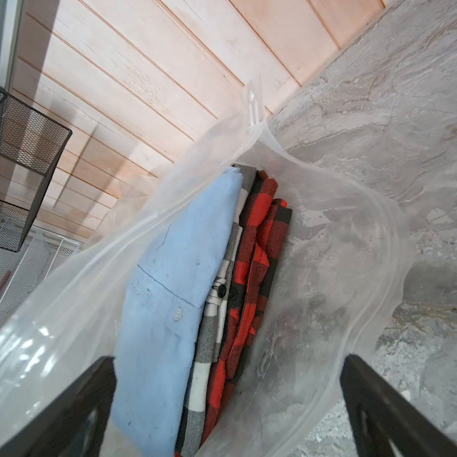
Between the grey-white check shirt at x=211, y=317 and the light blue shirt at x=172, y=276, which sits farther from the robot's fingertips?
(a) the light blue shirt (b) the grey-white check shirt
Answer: (a)
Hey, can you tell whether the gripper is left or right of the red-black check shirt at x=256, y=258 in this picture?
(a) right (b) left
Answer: (b)
